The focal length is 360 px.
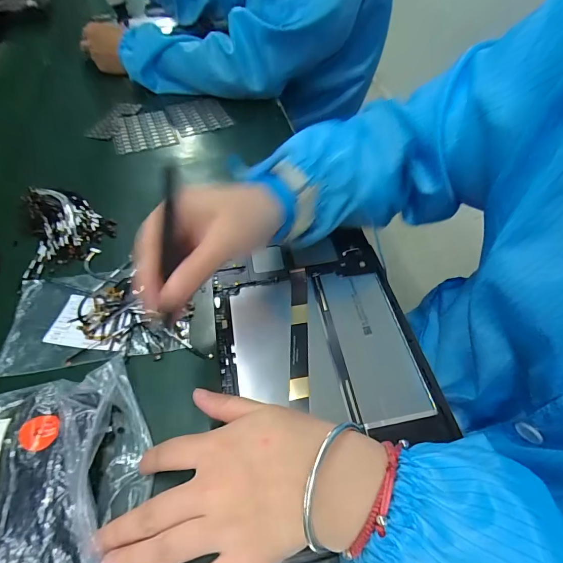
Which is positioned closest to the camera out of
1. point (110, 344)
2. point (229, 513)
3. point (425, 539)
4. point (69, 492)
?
point (425, 539)

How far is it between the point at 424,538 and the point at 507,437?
0.171 metres

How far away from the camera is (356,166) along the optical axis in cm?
27.8

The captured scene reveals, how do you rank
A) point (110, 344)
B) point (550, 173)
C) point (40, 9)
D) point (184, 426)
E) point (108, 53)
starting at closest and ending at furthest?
point (550, 173), point (184, 426), point (110, 344), point (108, 53), point (40, 9)

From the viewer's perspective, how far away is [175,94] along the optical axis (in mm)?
590

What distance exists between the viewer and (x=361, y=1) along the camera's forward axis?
523mm

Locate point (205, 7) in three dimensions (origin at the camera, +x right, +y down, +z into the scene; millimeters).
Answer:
(-149, -545, 711)

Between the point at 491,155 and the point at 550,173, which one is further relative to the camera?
the point at 491,155

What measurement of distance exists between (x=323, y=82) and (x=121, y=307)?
528 mm

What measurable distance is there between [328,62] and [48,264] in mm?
515

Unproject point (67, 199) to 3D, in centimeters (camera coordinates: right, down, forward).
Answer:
(-24.0, -9.2, 40.8)

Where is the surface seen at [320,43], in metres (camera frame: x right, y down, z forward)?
(0.060, -0.361, 0.538)

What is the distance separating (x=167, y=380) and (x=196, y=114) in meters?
0.431

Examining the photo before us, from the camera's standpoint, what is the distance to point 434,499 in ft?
0.532

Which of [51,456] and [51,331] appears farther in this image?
[51,331]

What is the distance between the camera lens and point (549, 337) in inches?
8.54

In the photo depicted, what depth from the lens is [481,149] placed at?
256 millimetres

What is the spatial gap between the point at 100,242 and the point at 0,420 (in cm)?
19.0

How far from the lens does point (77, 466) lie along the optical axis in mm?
234

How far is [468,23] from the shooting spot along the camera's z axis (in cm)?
78.4

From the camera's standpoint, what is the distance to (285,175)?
0.877 feet

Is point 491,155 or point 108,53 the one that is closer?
point 491,155

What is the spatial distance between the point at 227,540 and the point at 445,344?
0.968 ft
